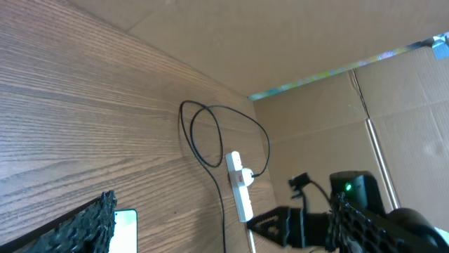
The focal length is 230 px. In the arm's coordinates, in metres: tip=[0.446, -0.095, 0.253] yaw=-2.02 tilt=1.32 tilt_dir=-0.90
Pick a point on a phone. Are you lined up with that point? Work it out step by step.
Phone: at (123, 239)
Going straight down, the gripper lands: left of the picture
Offset right in the picture ~ 0.157 m
Offset up in the picture ~ 0.024 m
Picture right, in the arm's axes = (cos(yaw), sin(yaw)) = (cos(-2.02), sin(-2.02)) = (-0.434, -0.901)
Picture up, in the arm's axes = (-sin(yaw), cos(yaw)) = (0.901, -0.434)
Move = offset right * picture right + offset up * picture up = 0.157 * (-0.434, -0.901) + 0.024 * (0.901, -0.434) = (-0.047, -0.152) m
Target = tip + move = (0.446, -0.095) + (-0.047, -0.152) = (0.399, -0.247) m
Length of the move = sqrt((-0.047)**2 + (-0.152)**2) = 0.159 m
Lined up (within 0.02 m)? 0.159 >= 0.02, so no
